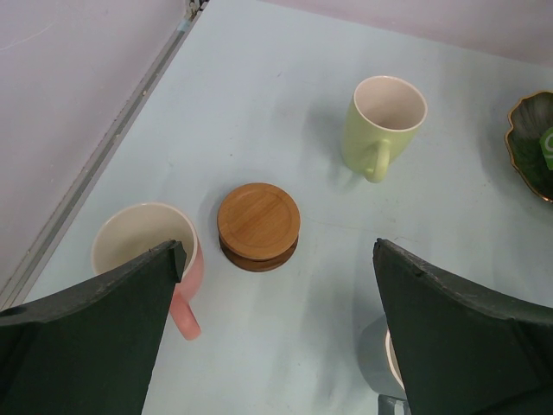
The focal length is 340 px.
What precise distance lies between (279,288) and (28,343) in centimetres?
31.1

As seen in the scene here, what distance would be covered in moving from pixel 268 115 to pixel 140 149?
7.01 inches

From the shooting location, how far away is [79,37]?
0.405 m

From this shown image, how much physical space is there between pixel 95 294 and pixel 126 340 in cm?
2.1

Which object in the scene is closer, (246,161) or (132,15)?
(246,161)

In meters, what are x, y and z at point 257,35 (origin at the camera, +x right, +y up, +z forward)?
(-0.036, 0.288, 0.555)

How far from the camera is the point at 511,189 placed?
444mm

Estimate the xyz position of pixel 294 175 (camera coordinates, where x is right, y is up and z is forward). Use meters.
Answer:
(0.019, 0.044, 0.431)

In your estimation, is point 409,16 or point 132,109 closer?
point 132,109

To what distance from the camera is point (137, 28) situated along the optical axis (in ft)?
1.657

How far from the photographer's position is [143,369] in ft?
0.369

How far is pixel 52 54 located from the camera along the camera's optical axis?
0.376 meters

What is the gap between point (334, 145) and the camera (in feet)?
1.505

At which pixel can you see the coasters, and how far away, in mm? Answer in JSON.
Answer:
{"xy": [258, 226], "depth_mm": 363}

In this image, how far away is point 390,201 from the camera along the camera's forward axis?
0.423 meters

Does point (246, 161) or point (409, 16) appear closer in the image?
point (246, 161)

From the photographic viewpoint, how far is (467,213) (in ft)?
1.388

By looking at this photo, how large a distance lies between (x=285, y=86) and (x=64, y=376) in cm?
48.8
